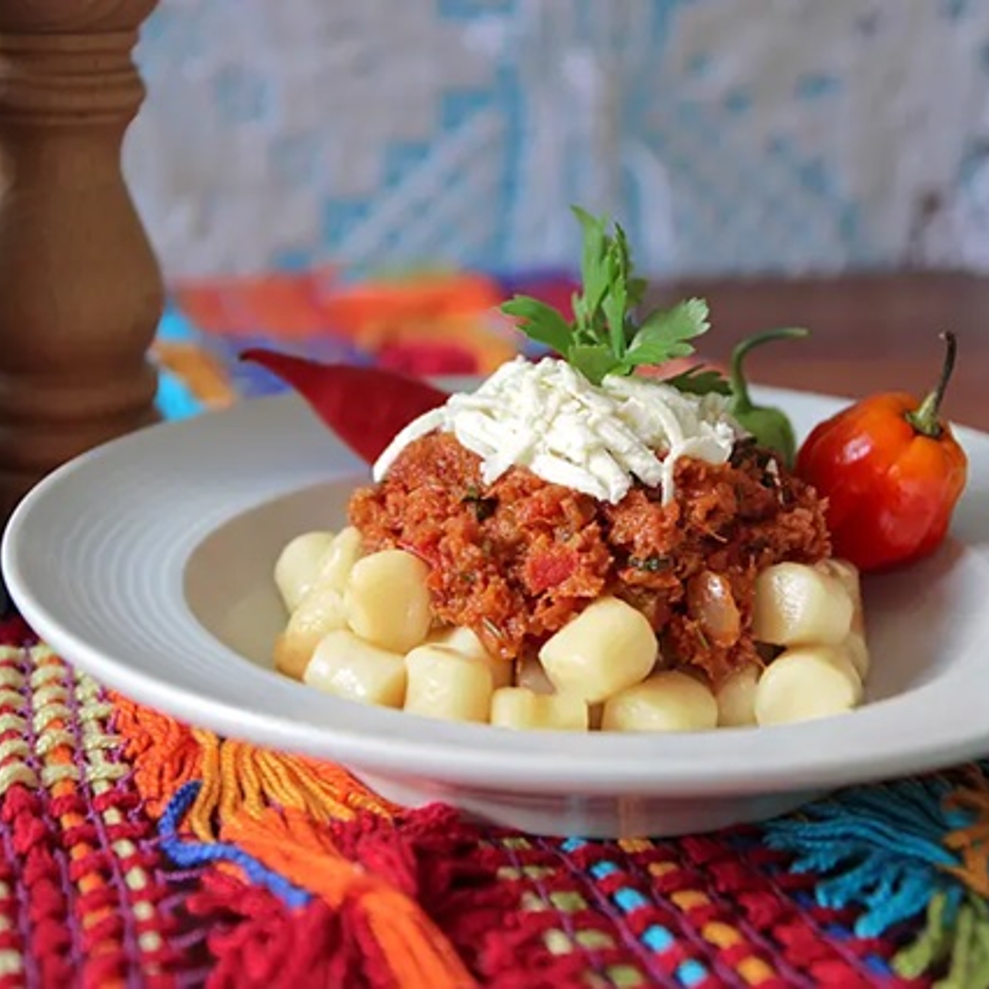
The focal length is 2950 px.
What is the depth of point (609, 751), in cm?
55.8
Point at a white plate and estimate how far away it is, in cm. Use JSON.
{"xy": [932, 630], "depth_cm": 68.7}
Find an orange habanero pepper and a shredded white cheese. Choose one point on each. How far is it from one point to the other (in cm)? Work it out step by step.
Orange habanero pepper: at (888, 474), depth ≈ 69.0 cm
Shredded white cheese: at (579, 428), depth ≈ 64.4 cm
Offset across the image ≈ 7.5 cm
Depth offset = 69.0 - 64.4 = 4.6 cm
Distance = sqrt(offset across the image^2 + depth offset^2) = sqrt(7.5^2 + 4.6^2) = 8.8 cm
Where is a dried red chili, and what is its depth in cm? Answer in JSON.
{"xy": [354, 398], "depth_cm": 75.9}
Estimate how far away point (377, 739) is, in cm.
55.7
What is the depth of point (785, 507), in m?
0.67
